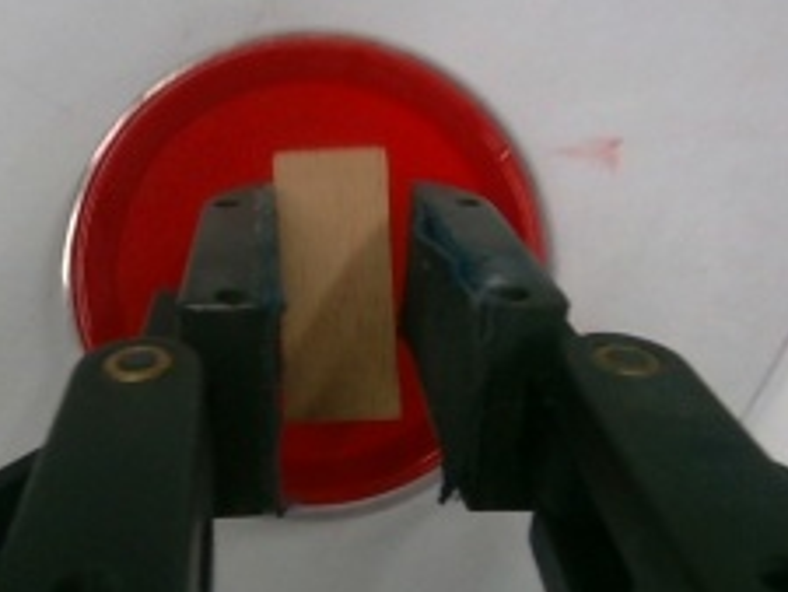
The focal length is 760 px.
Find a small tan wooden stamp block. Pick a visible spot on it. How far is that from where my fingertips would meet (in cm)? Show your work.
Where the fingertips would meet: pixel (335, 265), depth ≈ 10.8 cm
Small tan wooden stamp block: pixel (334, 281), depth ≈ 9.4 cm
Forward = object depth − fingertip depth = 9.4 − 10.8 = -1.4 cm
Right of the fingertips ≈ -0.1 cm
Down from the fingertips ≈ 0.3 cm
Total distance = √(forward² + right² + down²) = √((-1.4)² + (-0.1)² + 0.3²) = 1.4 cm
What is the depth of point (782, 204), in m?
0.133
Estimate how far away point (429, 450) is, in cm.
11.8
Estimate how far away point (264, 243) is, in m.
0.088
